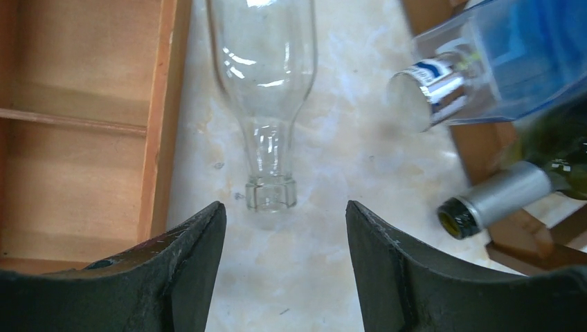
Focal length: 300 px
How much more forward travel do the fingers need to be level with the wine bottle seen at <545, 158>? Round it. 6 centimeters along the approach axis.
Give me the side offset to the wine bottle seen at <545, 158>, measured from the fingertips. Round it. Approximately 18 centimeters to the right.
